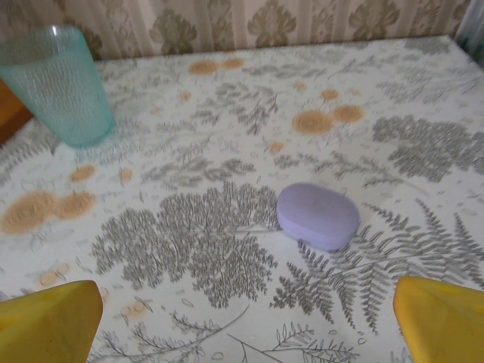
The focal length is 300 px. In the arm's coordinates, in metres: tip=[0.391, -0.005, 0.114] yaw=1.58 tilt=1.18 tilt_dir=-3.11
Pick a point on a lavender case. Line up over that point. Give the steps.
Lavender case: at (318, 215)
Spot straight below the gripper: below the picture
Error right in the picture ≈ 0.046 m
Error up in the picture ≈ 0.084 m
Picture right, in the arm's axes = (cos(yaw), sin(yaw)) = (cos(1.58), sin(1.58)) = (-0.009, 1.000)
Picture up, in the arm's axes = (-sin(yaw), cos(yaw)) = (-1.000, -0.009)
Move = error right × picture right + error up × picture up = 0.046 × (-0.009, 1.000) + 0.084 × (-1.000, -0.009) = (-0.084, 0.045) m
Target = tip + move = (0.391, -0.005) + (-0.084, 0.045) = (0.307, 0.040) m
Length of the move = √((-0.084)² + 0.045²) = 0.095 m
Lined up to begin with (within 0.02 m)? 0.095 ≥ 0.02, so no
